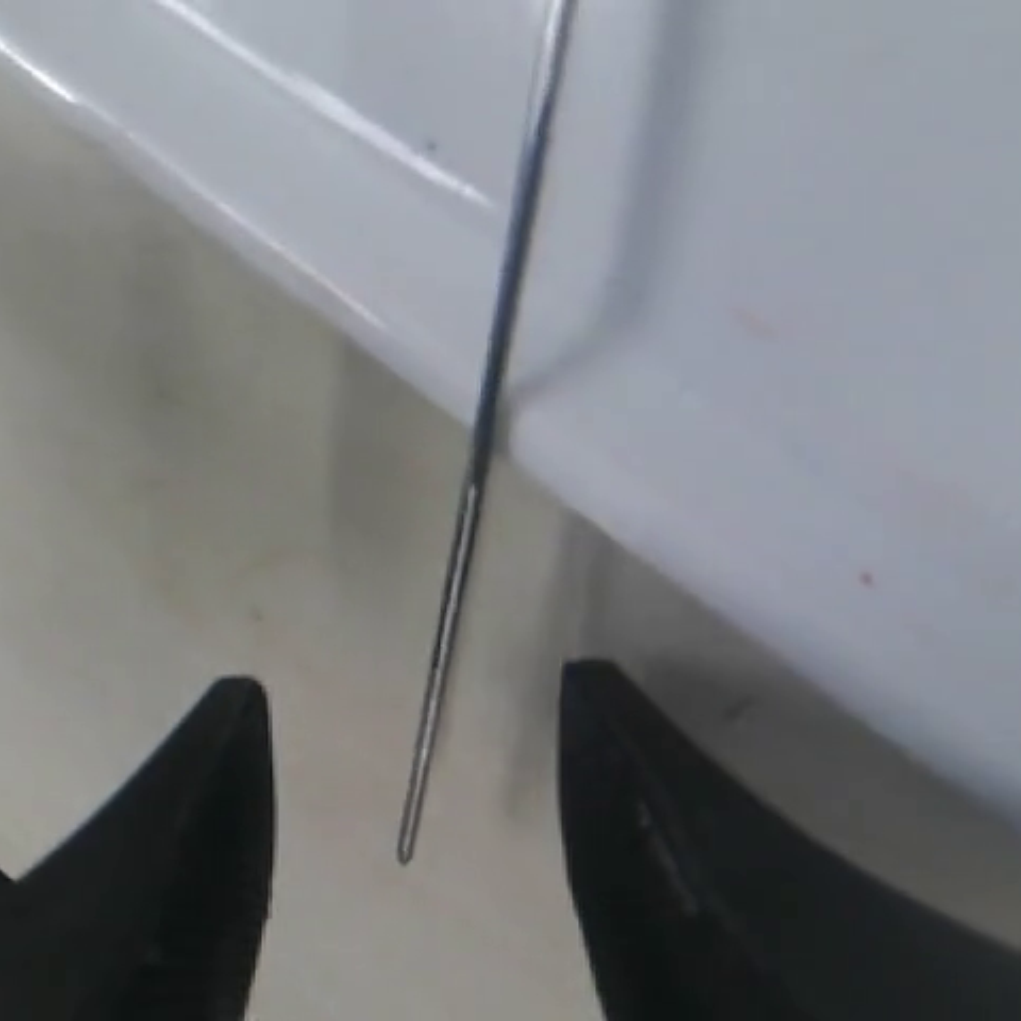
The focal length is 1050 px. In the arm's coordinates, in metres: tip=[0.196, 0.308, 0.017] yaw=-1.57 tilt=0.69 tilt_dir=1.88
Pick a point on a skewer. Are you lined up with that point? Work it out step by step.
Skewer: at (471, 490)
Where the gripper would land, going straight down: (513, 665)
Gap right in the image: about -0.009 m
Gap up in the image: about 0.023 m
Image right, in the arm's axes = (cos(yaw), sin(yaw)) = (cos(-1.57), sin(-1.57)) = (0.001, -1.000)
Image up, in the arm's axes = (-sin(yaw), cos(yaw)) = (1.000, 0.001)
Move = gap right * image right + gap up * image up = -0.009 * (0.001, -1.000) + 0.023 * (1.000, 0.001) = (0.023, 0.009) m
Target = tip + move = (0.196, 0.308) + (0.023, 0.009) = (0.219, 0.317) m
Distance to move = sqrt(0.023^2 + 0.009^2) = 0.025 m
Lined up (within 0.02 m)? 0.025 >= 0.02, so no
